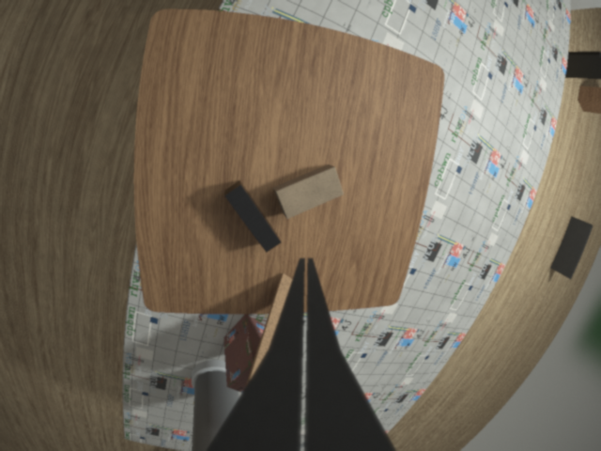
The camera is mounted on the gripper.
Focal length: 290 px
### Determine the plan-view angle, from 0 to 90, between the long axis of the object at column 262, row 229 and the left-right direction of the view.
Roughly 59 deg

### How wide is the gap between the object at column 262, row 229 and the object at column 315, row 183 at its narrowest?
Roughly 0.9 inches

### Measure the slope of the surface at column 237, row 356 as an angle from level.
Roughly 90 deg

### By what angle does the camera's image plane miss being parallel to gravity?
Roughly 66 deg

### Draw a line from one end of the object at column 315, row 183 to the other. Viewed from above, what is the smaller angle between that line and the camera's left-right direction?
Roughly 20 deg

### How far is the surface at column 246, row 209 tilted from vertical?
Roughly 90 deg

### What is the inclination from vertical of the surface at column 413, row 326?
Roughly 90 deg

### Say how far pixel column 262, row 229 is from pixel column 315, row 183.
Roughly 3.5 inches

